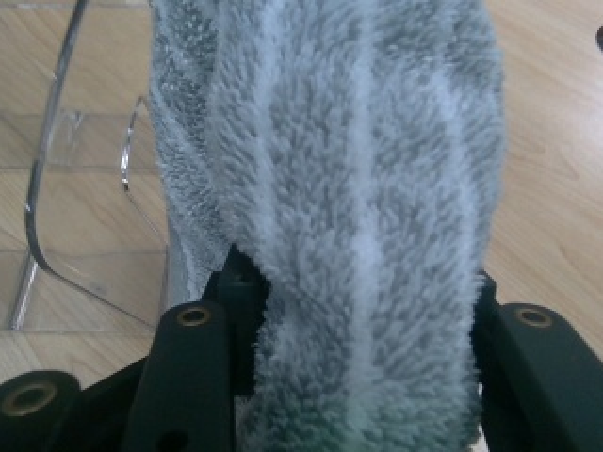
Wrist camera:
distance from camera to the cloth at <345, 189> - 2.9 inches
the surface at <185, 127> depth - 4.2 inches
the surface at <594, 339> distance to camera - 8.6 inches
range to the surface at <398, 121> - 2.9 inches
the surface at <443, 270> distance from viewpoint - 2.8 inches
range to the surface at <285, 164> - 2.9 inches
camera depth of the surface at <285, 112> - 2.9 inches
